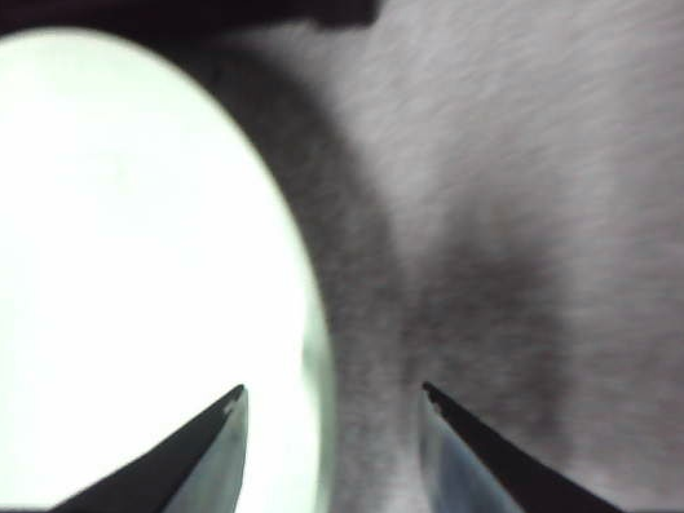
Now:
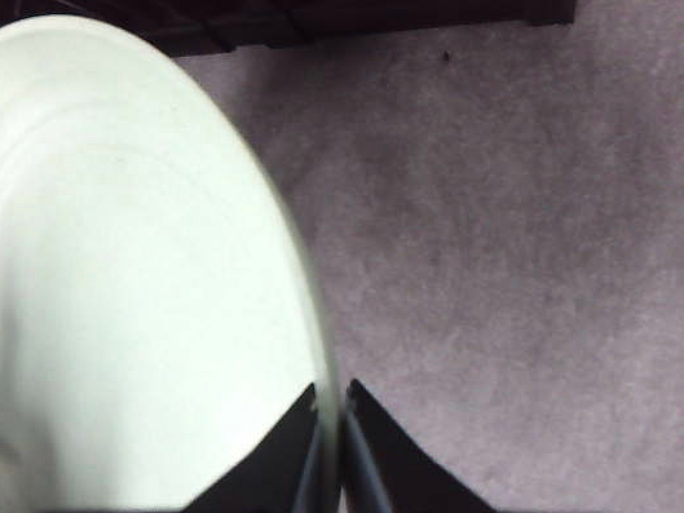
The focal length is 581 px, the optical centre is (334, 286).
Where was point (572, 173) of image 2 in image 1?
[385, 242]
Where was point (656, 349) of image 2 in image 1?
out of view
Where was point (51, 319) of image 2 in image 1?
out of view
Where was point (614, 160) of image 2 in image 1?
[441, 223]
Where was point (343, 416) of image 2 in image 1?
on the gripper
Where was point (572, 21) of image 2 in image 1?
[372, 18]
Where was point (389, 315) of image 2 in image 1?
hidden
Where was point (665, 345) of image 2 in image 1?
hidden
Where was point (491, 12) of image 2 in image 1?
[262, 6]
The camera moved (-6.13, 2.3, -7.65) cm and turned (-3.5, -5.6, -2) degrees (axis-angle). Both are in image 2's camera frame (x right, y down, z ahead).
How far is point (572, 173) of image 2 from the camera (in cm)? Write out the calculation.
In image 1: (385, 242)
Lens distortion: small
Without the rotation = (385, 242) rotated by (3.5, 5.6, 2) degrees = (446, 208)
Parallax in x = 446 − 572 = -126 px
Pixels from centre = 446 − 334 = 112 px
Depth = (focal length × move right − pixels from centre × move ahead) / parallax = (581 × (-6.13) − 112 × (-7.65)) / (-126) = (-3561.53 − (-856.8)) / (-126) = -2704.73 / (-126) = 21.5 cm
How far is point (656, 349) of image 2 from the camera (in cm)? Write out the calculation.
In image 1: out of view, so can't triangulate
Depth ≈ 20.6 cm
